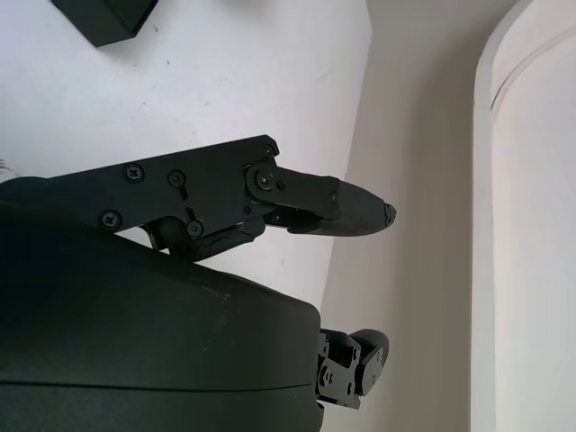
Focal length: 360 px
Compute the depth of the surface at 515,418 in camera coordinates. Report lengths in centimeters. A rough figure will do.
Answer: roughly 62 cm
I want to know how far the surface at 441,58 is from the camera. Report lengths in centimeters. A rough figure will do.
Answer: roughly 97 cm
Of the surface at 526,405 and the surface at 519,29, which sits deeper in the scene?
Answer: the surface at 519,29
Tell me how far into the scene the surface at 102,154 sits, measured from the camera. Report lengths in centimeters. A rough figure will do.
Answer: roughly 26 cm
